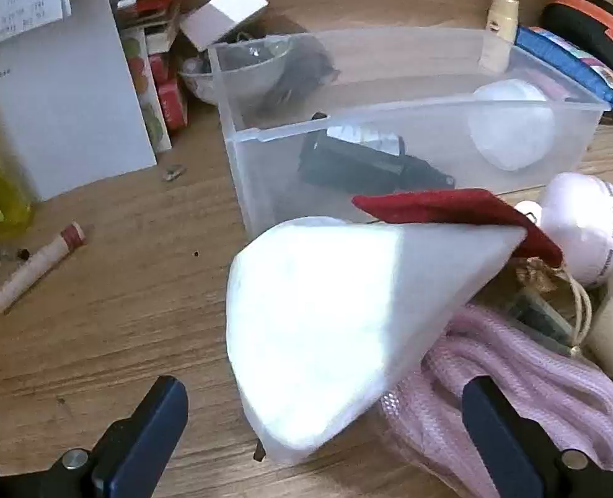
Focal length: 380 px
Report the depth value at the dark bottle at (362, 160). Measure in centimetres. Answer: about 18.1 centimetres
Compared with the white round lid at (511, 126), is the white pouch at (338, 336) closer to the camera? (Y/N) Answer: Y
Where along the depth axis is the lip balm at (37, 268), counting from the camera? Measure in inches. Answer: about 8.1 inches
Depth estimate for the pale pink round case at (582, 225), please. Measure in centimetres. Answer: about 14.1 centimetres
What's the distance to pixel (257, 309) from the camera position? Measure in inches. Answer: about 5.2 inches
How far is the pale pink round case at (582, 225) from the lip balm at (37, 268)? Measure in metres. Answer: about 0.310 metres
